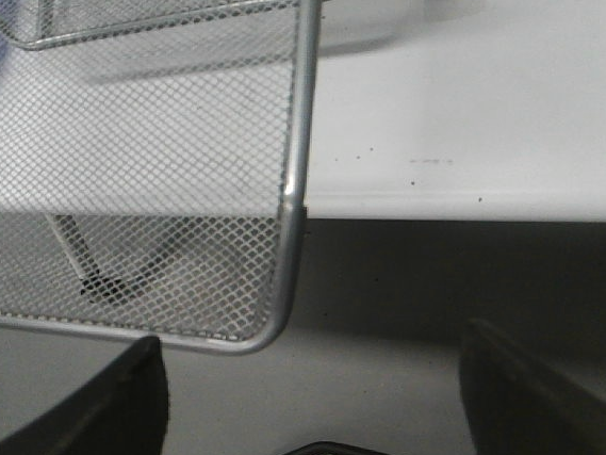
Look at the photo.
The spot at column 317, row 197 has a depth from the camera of 277 mm.
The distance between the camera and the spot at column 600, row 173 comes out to 227 mm.
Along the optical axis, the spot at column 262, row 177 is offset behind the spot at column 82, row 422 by 214 mm.
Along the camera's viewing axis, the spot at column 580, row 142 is 233 mm out.
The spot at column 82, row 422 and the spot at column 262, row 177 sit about 221 mm from each other.
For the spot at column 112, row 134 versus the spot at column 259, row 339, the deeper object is the spot at column 112, row 134.
